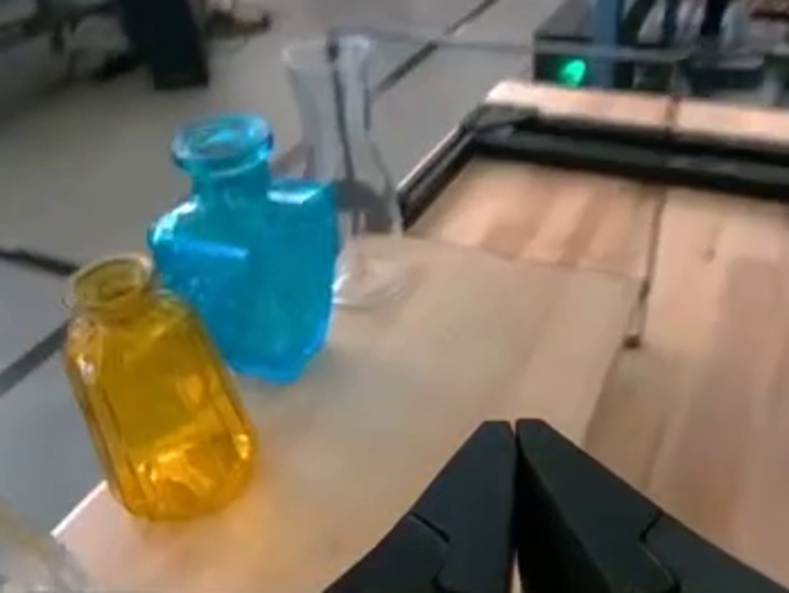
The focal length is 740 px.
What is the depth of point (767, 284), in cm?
50.8
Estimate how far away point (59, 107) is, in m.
3.137
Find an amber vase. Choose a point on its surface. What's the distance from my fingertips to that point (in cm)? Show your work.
Where the fingertips would meet: pixel (520, 455), depth ≈ 11.0 cm
Amber vase: pixel (159, 399), depth ≈ 28.9 cm
Ahead = object depth − fingertip depth = 28.9 − 11.0 = 17.9 cm
Right of the fingertips ≈ -12.6 cm
Down from the fingertips ≈ 0.9 cm
Total distance = √(ahead² + right² + down²) = √(17.9² + (-12.6)² + 0.9²) = 21.9 cm
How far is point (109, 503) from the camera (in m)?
0.331
